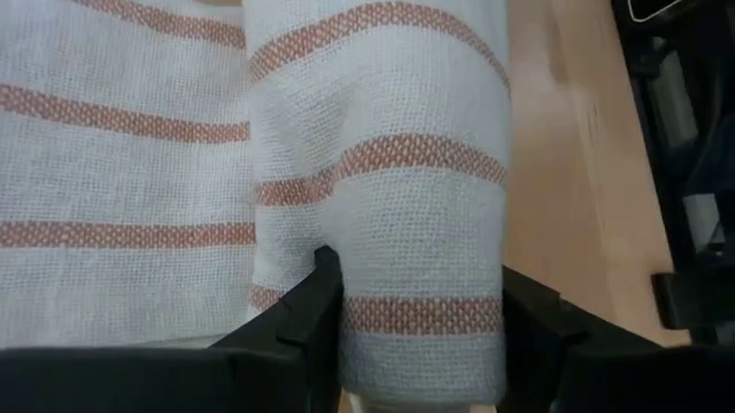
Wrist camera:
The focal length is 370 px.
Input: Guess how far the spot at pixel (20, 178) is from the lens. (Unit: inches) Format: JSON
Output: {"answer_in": 3.9}
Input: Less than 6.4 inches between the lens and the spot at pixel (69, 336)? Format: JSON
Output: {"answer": true}
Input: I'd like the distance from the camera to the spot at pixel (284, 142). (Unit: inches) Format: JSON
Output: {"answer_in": 3.9}
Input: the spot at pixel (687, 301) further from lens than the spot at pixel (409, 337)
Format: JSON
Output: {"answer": true}
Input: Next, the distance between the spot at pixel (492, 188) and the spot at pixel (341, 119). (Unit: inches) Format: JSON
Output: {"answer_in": 1.5}
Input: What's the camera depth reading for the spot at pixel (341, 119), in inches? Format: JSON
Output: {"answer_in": 3.4}
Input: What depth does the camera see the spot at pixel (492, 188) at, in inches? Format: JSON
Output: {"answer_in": 3.2}
